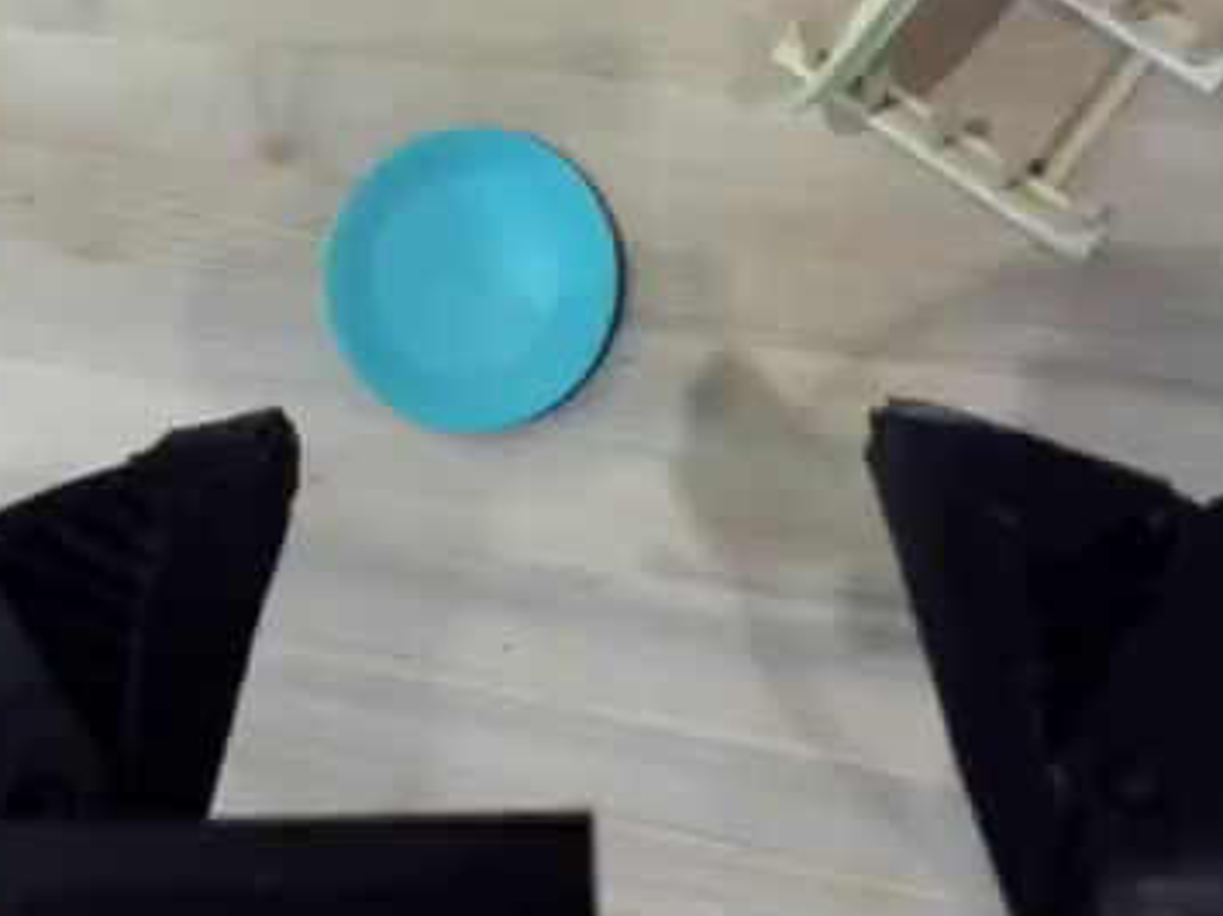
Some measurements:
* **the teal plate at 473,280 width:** 0.115 m.
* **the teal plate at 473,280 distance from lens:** 0.476 m.
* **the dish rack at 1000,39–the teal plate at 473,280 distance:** 0.206 m.
